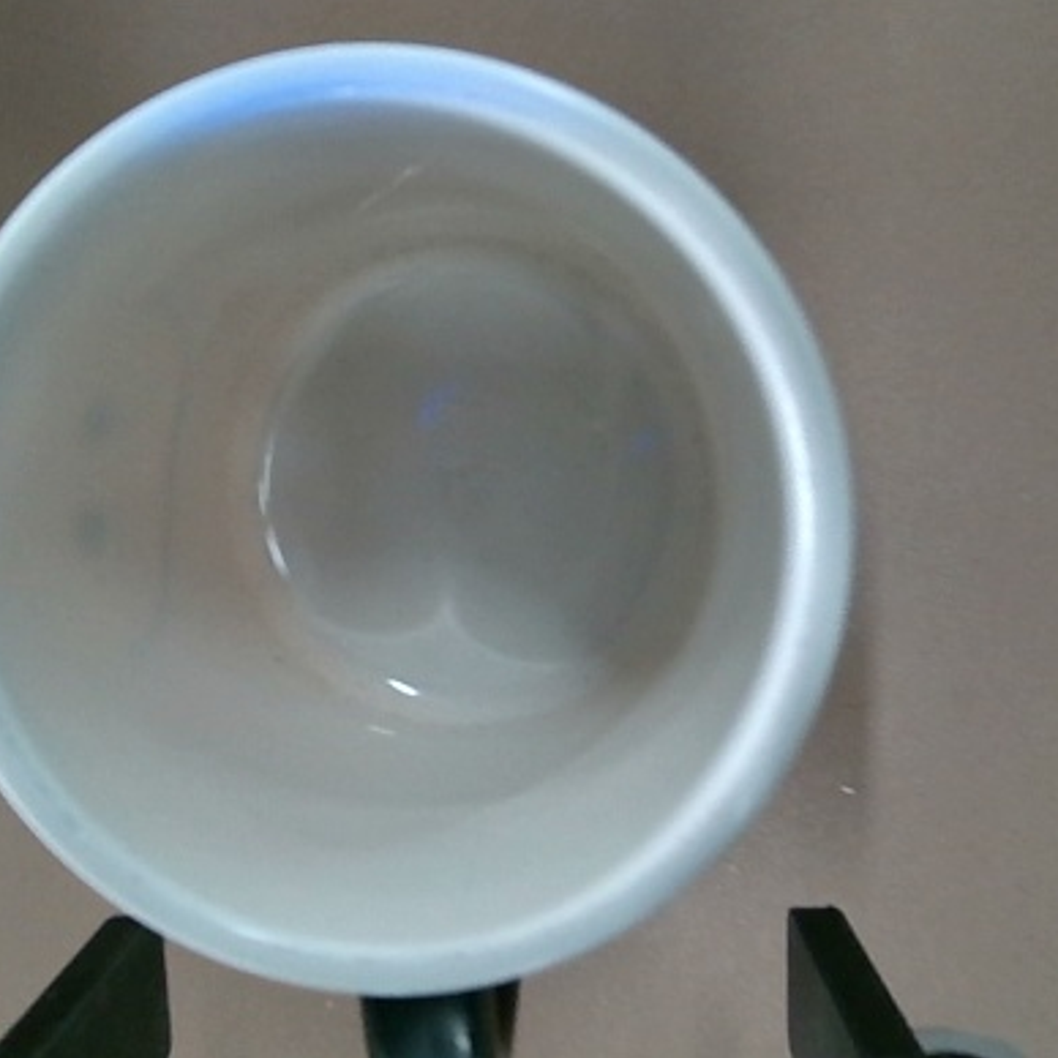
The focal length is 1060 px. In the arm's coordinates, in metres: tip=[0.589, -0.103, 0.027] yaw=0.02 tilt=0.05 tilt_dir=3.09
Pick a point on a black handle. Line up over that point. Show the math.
Black handle: pixel (437, 1048)
Spot straight below the gripper: (479, 925)
Offset right in the picture: about -0.002 m
Offset up in the picture: about -0.001 m
Picture right, in the arm's axes = (cos(yaw), sin(yaw)) = (cos(0.02), sin(0.02)) = (1.000, 0.020)
Picture up, in the arm's axes = (-sin(yaw), cos(yaw)) = (-0.020, 1.000)
Move = offset right * picture right + offset up * picture up = -0.002 * (1.000, 0.020) + (-0.001) * (-0.020, 1.000) = (-0.002, -0.001) m
New position = tip + move = (0.589, -0.103) + (-0.002, -0.001) = (0.587, -0.104) m
Length of the move = sqrt((-0.002)^2 + (-0.001)^2) = 0.002 m
Lined up already (within 0.02 m)? 0.002 < 0.02, so yes
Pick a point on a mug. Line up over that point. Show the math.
Mug: pixel (383, 489)
Spot straight below the gripper: (479, 925)
Offset right in the picture: about -0.020 m
Offset up in the picture: about 0.065 m
Picture right, in the arm's axes = (cos(yaw), sin(yaw)) = (cos(0.02), sin(0.02)) = (1.000, 0.020)
Picture up, in the arm's axes = (-sin(yaw), cos(yaw)) = (-0.020, 1.000)
Move = offset right * picture right + offset up * picture up = -0.020 * (1.000, 0.020) + 0.065 * (-0.020, 1.000) = (-0.021, 0.065) m
New position = tip + move = (0.589, -0.103) + (-0.021, 0.065) = (0.568, -0.038) m
Length of the move = sqrt((-0.021)^2 + 0.065^2) = 0.068 m
Lined up already (within 0.02 m)? 0.068 >= 0.02, so no
